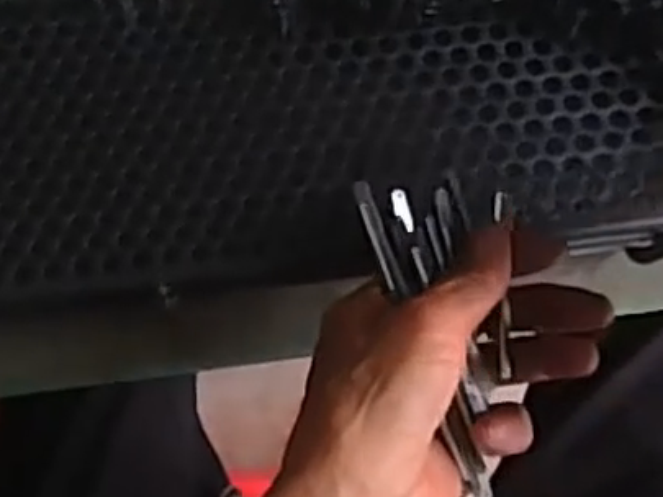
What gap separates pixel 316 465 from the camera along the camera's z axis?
30.2 centimetres

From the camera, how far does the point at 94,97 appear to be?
409mm

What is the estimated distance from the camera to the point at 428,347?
32.7cm

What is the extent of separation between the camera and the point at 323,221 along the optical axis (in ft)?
1.323

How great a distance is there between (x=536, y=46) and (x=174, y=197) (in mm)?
166

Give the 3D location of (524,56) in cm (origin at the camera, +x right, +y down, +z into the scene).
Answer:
(8.1, -8.2, 42.3)

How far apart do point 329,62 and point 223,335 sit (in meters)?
0.134

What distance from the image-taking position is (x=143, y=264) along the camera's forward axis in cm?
39.7

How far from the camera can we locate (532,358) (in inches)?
14.89

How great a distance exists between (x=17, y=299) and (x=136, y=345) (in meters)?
0.078

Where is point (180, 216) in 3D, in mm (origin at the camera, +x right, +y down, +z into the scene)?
(-63, -13, 403)

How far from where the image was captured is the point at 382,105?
0.413 metres

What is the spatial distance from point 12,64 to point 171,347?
14.8 centimetres

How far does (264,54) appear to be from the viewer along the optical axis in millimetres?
411

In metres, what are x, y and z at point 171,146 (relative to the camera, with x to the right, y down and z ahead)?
(-0.068, -0.043, 0.409)

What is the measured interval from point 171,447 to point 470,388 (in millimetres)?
240

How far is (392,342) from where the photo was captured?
0.327m

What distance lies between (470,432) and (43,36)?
0.770 feet
